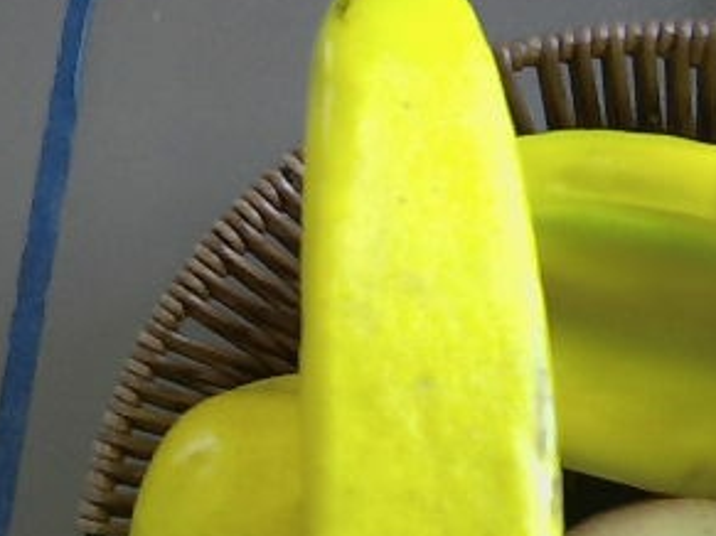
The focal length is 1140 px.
Question: Compute the depth of the surface at [367, 414] in camera coordinates. Answer in inches. No need to be exact.
Answer: 7 in

Question: Pick the nearer of the surface at [355, 239] and the surface at [55, 330].
Answer: the surface at [355, 239]

Question: Can you tell how much farther the camera is from the surface at [623, 136] than from the surface at [397, 264]? Answer in inches. No need to be exact.
Answer: 2 in

Question: How far is the surface at [439, 441] from where the picture was taken? Answer in inches. No need to be exact.
Answer: 6 in

Question: I'd like the distance from the camera to the surface at [426, 465]. Answer in inches. No need to be exact.
Answer: 6 in

Question: Estimate how far the surface at [355, 239] lies from the surface at [55, 330] in the physical scene. Answer in inches. No need to be exact.
Answer: 6 in

Question: Not the pixel distance, the real one: how far is the surface at [426, 465] from the surface at [623, 136]? Answer in inches. No need to be exact.
Answer: 4 in

